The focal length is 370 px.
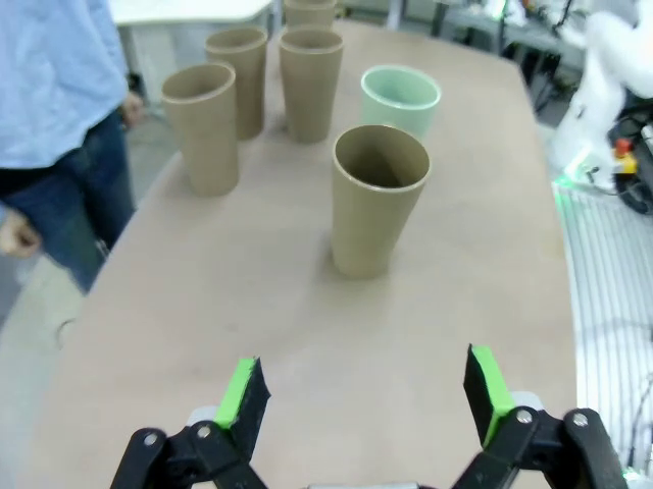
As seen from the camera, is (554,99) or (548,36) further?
(554,99)

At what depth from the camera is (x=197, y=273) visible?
41.8 cm

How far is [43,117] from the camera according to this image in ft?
1.396

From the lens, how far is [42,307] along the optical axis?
52.02 inches

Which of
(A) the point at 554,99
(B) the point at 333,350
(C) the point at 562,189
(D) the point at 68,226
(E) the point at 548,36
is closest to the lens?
(B) the point at 333,350

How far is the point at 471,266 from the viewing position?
44.5 cm

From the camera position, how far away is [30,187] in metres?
0.510

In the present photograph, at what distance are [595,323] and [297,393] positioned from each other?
57.3 cm

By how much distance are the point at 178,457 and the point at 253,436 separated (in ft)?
0.105

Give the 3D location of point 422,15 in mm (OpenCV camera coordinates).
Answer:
(865, -2120, 2791)

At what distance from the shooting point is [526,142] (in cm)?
60.6

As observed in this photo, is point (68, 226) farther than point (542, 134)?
No

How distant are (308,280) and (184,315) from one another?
14.7cm

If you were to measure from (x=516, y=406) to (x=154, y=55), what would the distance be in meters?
2.408

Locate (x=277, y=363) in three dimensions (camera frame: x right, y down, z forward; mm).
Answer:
(-51, 115, 365)

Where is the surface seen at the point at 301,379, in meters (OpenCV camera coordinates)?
(-0.025, 0.129, 0.357)

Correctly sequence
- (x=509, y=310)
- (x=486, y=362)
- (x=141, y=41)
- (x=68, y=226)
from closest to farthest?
1. (x=486, y=362)
2. (x=509, y=310)
3. (x=68, y=226)
4. (x=141, y=41)

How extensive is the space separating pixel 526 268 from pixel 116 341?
0.518m

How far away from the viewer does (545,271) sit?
44.7cm

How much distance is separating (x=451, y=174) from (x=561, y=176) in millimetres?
440

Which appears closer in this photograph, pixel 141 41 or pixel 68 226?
pixel 68 226

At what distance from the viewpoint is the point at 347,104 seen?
2.031 feet

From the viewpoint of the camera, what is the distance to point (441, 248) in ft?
1.501
